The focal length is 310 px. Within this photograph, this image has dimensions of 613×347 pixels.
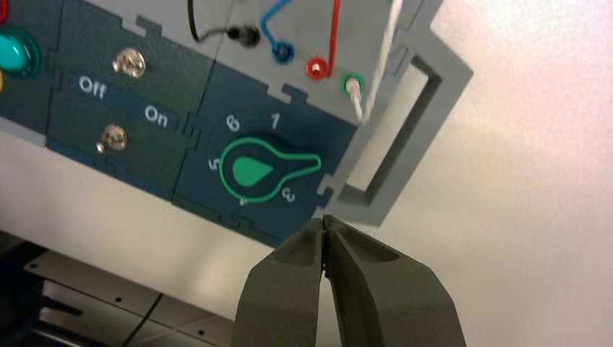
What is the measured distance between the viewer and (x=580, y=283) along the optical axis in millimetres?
310

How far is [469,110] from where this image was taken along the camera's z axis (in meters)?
0.265

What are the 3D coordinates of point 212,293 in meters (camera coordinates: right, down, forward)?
(-0.110, 0.142, 0.364)

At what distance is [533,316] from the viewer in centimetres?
32.9

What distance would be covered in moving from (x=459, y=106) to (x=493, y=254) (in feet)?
0.515

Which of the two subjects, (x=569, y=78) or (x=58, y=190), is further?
(x=58, y=190)

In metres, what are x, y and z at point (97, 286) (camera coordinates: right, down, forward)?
(-0.327, 0.177, 0.482)

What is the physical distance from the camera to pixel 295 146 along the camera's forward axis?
20.3 cm

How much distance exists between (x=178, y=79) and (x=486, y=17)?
236 millimetres

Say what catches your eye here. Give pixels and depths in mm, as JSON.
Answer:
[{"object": "green-topped rotary knob", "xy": [250, 171], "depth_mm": 193}]

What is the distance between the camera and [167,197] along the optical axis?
22.5 cm

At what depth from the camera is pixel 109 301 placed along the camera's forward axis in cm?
47.5

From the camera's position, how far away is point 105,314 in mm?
464

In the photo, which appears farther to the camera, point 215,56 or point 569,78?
point 569,78

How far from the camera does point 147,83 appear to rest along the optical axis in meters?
0.199

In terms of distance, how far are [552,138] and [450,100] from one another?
0.151 meters

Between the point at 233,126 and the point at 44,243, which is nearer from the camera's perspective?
the point at 233,126

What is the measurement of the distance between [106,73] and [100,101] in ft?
0.066
